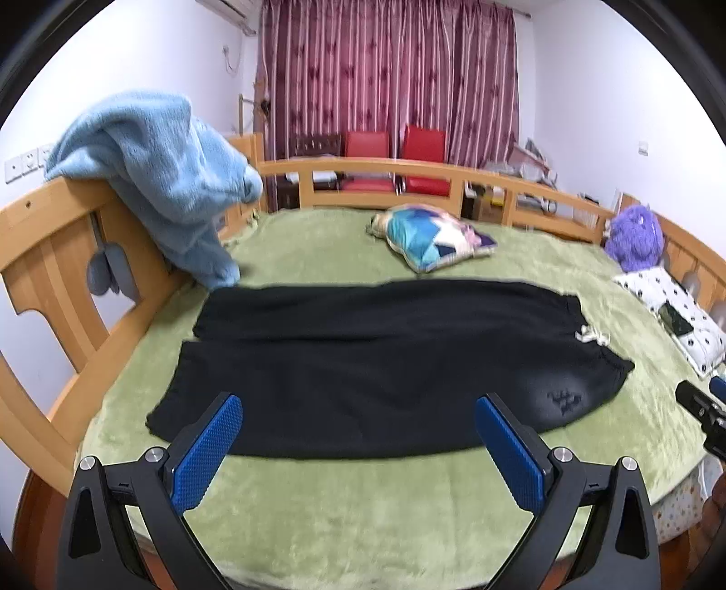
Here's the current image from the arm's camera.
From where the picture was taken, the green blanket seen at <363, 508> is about 0.271 m away.
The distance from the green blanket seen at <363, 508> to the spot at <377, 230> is 0.831 m.
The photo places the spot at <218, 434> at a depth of 0.088 m.
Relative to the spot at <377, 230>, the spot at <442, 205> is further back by 0.204 m.
